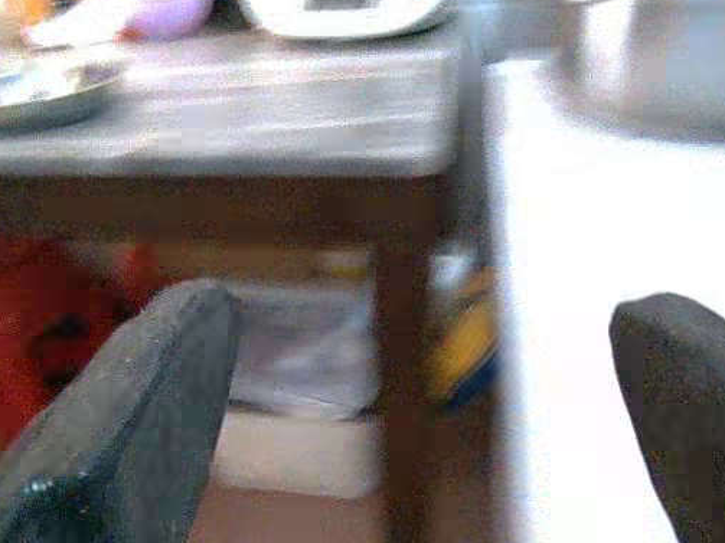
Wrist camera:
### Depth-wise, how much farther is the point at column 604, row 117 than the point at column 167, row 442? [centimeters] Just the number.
37.5

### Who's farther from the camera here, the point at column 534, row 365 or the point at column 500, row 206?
point at column 500, row 206

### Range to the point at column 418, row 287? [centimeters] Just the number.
50.4

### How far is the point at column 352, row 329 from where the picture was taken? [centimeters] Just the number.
100.1

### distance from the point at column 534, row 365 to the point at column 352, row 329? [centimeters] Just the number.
78.1

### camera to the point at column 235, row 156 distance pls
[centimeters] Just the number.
44.7

